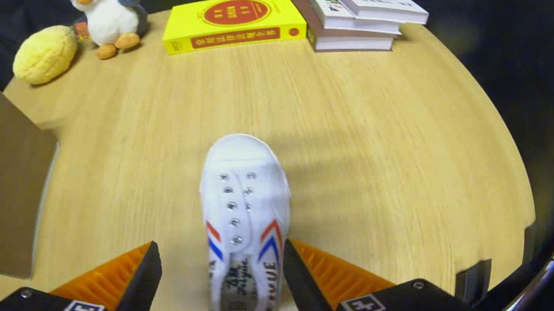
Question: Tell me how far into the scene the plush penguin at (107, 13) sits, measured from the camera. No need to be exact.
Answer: Roughly 37 centimetres from the viewpoint.

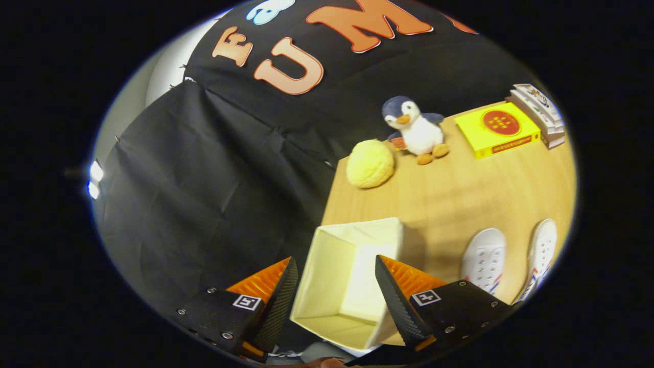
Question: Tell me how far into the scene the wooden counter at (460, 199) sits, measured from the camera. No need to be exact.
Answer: Roughly 32 centimetres from the viewpoint.

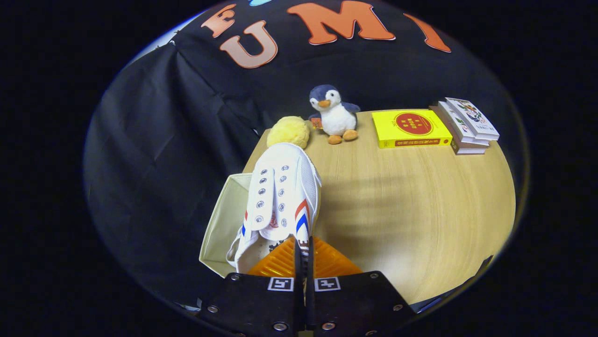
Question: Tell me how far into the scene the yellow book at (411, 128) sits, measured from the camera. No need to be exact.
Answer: Roughly 39 centimetres from the viewpoint.

